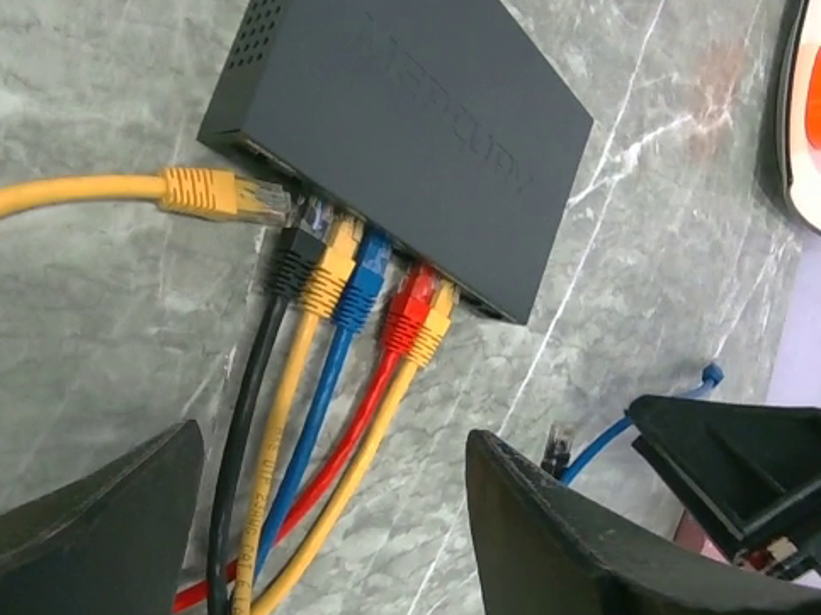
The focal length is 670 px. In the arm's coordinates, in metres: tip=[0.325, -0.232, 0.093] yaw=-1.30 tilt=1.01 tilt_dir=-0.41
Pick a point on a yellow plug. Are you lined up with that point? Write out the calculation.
Yellow plug: at (334, 269)
Going straight down, the gripper lands at: (159, 389)
Offset right in the picture ≈ 0.054 m
Offset up in the picture ≈ 0.036 m
Picture right, in the arm's axes = (cos(yaw), sin(yaw)) = (cos(-1.30), sin(-1.30)) = (0.267, -0.964)
Picture up, in the arm's axes = (-sin(yaw), cos(yaw)) = (0.964, 0.267)
Move = offset right × picture right + offset up × picture up = 0.054 × (0.267, -0.964) + 0.036 × (0.964, 0.267) = (0.049, -0.042) m
Goal = tip + move = (0.325, -0.232) + (0.049, -0.042) = (0.374, -0.274) m
Distance to move = √(0.049² + (-0.042)²) = 0.065 m
Lined up (within 0.02 m)? 0.065 ≥ 0.02, so no
